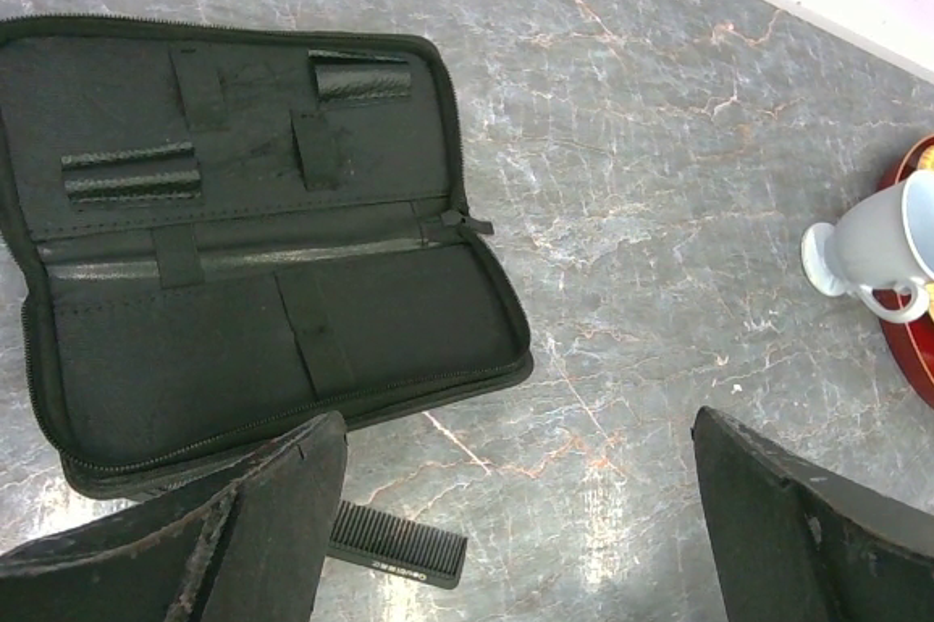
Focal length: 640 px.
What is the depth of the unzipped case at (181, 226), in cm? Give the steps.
Actual span ≈ 22.2 cm
Edge pixels: (25, 274), (460, 141)
Span in the image = sqrt((460 - 25)^2 + (274 - 141)^2) = 455 px
Depth = focal length * actual span / span in the image = 640 * 22.2 / 455 = 31.2 cm
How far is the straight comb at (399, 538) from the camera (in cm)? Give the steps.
Actual span ≈ 2.8 cm
Edge pixels: (390, 572), (405, 519)
Span in the image = sqrt((405 - 390)^2 + (572 - 519)^2) = 55 px
Depth = focal length * actual span / span in the image = 640 * 2.8 / 55 = 32.6 cm
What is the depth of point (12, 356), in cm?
26.9
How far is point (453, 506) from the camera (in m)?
0.353
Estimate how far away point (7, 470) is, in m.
0.262
